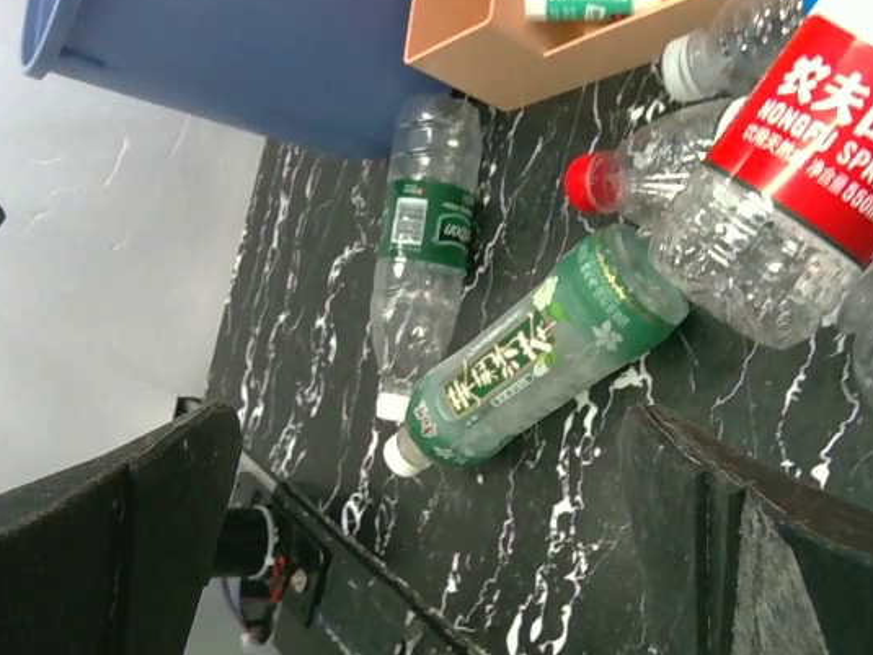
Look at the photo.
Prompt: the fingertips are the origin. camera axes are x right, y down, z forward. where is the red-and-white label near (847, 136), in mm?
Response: [115, -73, 48]

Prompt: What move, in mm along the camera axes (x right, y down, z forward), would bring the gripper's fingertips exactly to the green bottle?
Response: [72, -29, 186]

